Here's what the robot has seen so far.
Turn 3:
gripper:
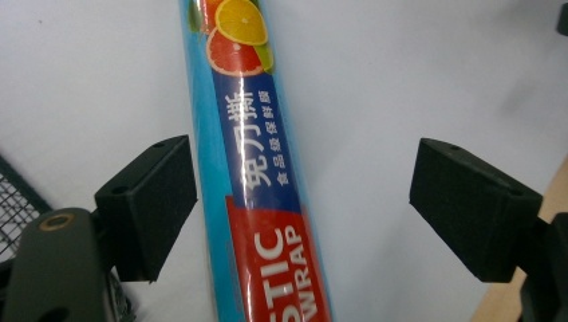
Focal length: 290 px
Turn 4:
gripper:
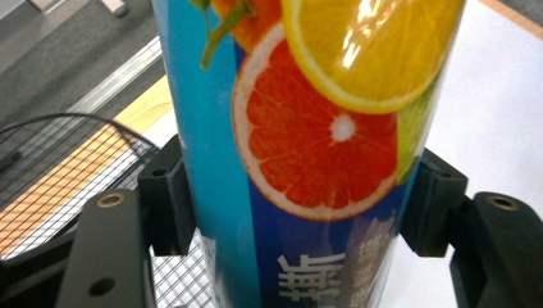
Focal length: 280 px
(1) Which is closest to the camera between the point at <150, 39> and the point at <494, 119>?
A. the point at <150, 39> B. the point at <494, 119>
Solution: B. the point at <494, 119>
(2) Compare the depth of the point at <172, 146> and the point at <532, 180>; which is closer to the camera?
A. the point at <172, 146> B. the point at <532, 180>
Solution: A. the point at <172, 146>
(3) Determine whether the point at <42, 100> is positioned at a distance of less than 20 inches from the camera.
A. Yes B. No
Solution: B. No
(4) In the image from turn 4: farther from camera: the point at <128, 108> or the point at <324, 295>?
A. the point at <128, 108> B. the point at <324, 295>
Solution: A. the point at <128, 108>
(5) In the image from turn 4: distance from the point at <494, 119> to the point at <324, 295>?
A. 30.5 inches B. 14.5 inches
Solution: B. 14.5 inches
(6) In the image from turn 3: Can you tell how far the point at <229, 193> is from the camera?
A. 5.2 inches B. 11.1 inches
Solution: A. 5.2 inches
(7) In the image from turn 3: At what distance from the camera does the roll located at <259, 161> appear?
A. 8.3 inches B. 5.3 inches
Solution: B. 5.3 inches
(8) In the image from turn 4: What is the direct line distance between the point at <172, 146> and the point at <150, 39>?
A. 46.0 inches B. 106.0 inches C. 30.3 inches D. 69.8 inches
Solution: A. 46.0 inches
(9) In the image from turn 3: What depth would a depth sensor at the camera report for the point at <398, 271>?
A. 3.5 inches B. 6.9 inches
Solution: B. 6.9 inches
